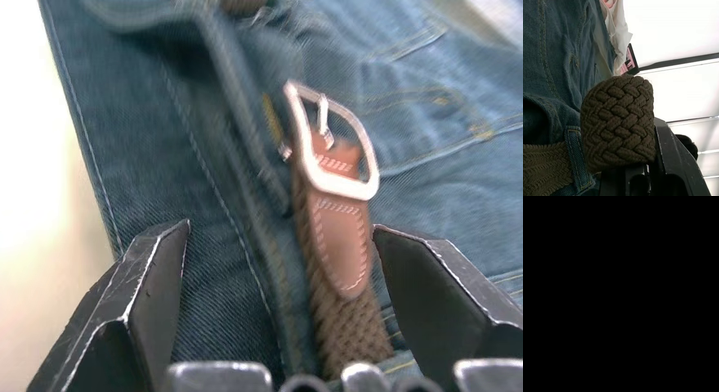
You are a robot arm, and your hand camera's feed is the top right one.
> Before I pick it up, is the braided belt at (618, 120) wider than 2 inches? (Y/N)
N
